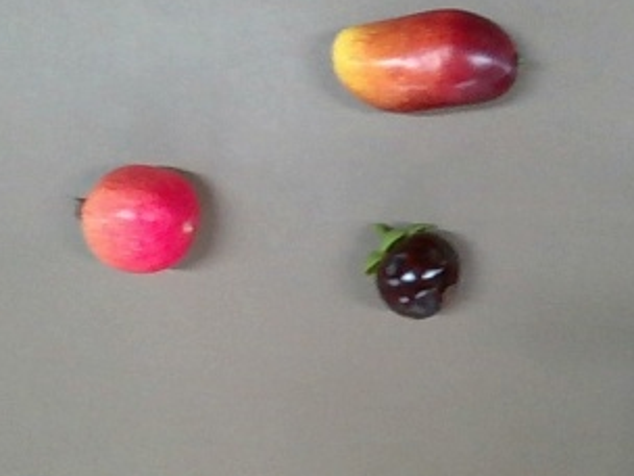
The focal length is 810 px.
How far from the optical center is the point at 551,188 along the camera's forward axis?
1.839 feet

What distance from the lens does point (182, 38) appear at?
23.16 inches

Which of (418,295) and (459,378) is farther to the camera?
(459,378)

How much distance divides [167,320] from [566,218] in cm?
30.6

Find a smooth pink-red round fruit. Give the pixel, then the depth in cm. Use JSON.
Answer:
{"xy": [138, 220], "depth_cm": 54.8}

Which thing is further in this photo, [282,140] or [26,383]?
[26,383]

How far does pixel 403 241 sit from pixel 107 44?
10.36 inches

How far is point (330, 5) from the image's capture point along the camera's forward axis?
1.856 ft

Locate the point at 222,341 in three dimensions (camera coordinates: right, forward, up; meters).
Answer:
(-0.072, 0.620, -0.078)

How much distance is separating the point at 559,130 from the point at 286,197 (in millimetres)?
199

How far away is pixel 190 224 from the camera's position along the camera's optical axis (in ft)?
1.863

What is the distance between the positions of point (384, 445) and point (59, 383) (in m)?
0.262

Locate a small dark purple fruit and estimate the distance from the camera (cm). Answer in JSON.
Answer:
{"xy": [418, 270], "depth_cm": 53.8}

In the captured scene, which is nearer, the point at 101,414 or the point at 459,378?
the point at 459,378

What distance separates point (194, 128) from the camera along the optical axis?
597 mm

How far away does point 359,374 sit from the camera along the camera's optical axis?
60.6 centimetres

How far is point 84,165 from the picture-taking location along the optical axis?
2.023 ft

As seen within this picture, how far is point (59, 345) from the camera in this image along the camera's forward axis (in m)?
0.645

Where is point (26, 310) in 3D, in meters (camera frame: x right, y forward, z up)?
(-0.229, 0.644, -0.057)

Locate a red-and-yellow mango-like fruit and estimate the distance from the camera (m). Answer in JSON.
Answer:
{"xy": [426, 61], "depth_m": 0.509}
